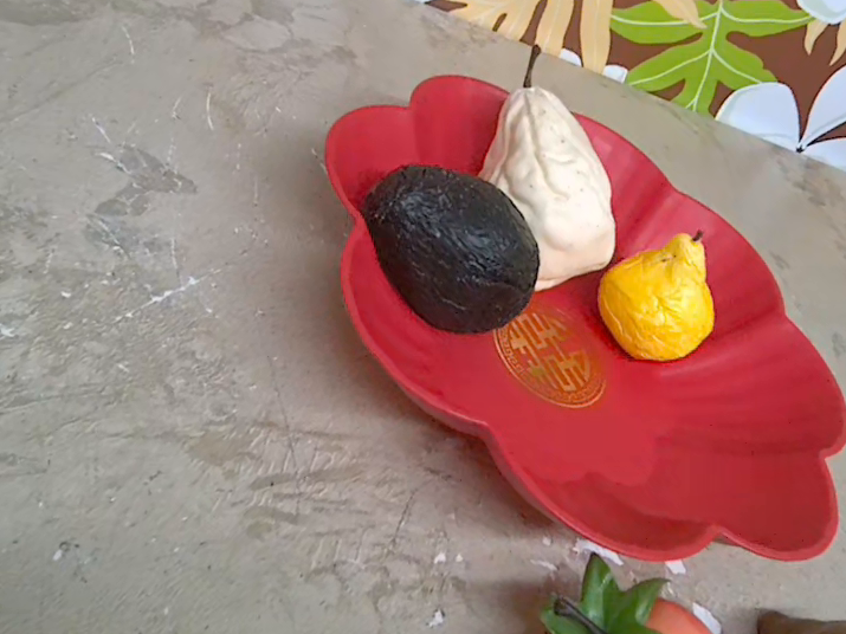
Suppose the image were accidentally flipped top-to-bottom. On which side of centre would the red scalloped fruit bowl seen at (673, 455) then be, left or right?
right
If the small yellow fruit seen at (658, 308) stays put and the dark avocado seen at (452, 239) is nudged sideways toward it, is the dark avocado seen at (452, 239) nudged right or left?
right
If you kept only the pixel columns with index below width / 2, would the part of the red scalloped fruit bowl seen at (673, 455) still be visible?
no
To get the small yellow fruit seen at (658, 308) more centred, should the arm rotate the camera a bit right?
yes
